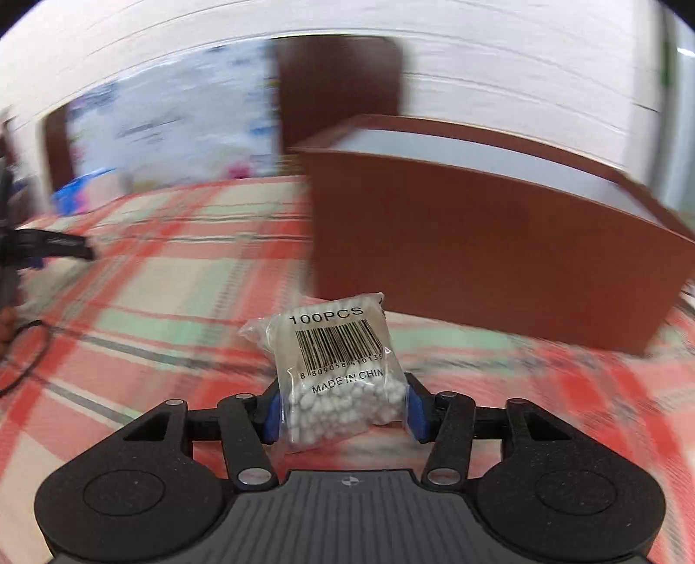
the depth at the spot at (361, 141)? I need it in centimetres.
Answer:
roughly 27cm
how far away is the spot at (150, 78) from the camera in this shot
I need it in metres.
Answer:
roughly 0.38m
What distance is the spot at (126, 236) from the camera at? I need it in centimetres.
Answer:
roughly 32cm
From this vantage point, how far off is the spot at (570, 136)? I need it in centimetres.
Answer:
roughly 44cm
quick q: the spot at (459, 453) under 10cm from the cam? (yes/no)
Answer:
yes
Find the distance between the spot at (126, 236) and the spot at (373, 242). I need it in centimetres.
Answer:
roughly 33cm
